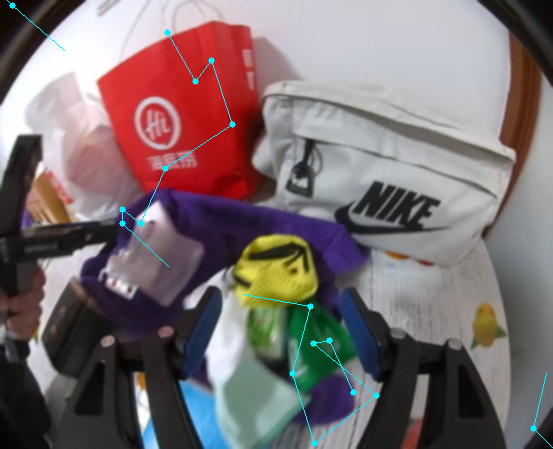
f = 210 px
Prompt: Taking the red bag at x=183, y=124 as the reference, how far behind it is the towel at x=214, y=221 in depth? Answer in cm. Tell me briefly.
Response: Just about 6.9 cm.

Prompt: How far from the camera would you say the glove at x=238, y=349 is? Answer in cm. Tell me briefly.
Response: Estimated at 12.5 cm.

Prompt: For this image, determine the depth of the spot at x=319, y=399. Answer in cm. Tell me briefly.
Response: About 12.6 cm from the camera.

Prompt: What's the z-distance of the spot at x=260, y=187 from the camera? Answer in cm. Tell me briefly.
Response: Looks like 34.6 cm.

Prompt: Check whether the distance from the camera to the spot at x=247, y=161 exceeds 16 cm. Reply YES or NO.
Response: YES

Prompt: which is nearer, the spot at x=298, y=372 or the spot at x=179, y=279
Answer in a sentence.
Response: The spot at x=298, y=372 is closer to the camera.

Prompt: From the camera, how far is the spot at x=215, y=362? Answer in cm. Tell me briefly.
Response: Approximately 11.4 cm.

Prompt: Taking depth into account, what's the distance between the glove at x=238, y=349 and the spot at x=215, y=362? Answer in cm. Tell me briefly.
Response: Around 1.9 cm, point to point.

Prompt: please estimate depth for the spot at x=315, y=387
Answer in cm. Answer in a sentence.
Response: Its depth is about 12.7 cm.

